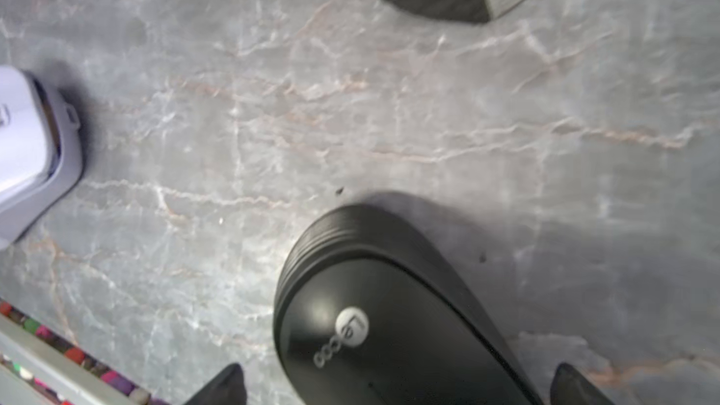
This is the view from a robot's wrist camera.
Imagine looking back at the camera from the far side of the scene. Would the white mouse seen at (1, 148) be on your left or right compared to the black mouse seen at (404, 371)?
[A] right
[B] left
[A] right
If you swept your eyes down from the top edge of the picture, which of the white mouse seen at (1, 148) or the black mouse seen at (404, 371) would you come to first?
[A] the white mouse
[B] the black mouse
[A] the white mouse
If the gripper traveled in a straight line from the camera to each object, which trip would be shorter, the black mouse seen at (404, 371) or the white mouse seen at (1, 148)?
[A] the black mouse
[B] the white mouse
[A] the black mouse
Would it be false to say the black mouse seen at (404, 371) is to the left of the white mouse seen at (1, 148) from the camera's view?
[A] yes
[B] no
[A] yes
